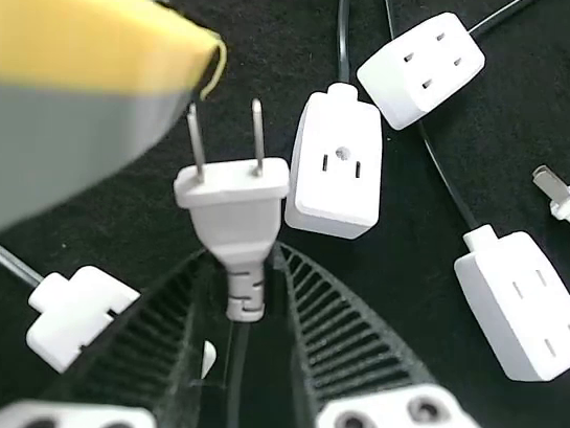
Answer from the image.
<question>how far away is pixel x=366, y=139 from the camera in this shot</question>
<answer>approximately 171 mm</answer>
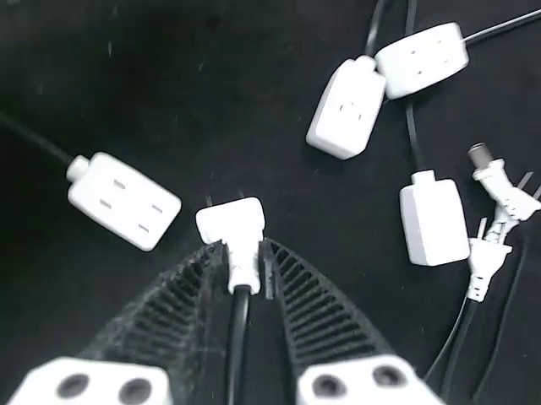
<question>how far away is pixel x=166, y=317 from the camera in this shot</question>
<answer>approximately 93 mm</answer>
